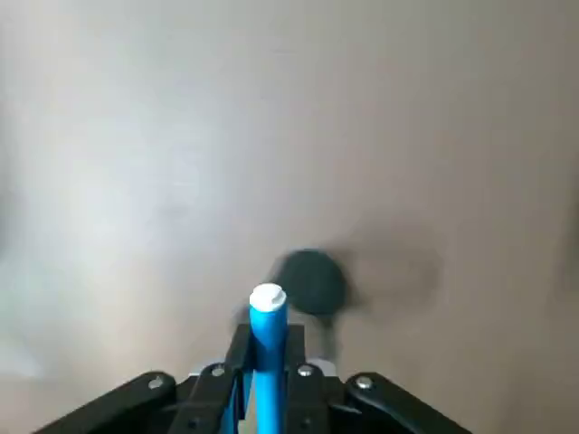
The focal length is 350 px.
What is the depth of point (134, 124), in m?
0.41
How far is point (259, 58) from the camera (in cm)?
33.0
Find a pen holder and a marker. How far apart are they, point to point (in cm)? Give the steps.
Pen holder: at (309, 283), depth ≈ 34.7 cm
Marker: at (269, 347), depth ≈ 13.4 cm
Difference across the image ≈ 3.1 cm
Depth difference = 34.7 - 13.4 = 21.3 cm
Straight-line distance = √(difference across the image² + depth difference²) = √(3.1² + 21.3²) = 21.5 cm
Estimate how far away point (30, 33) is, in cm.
41.5
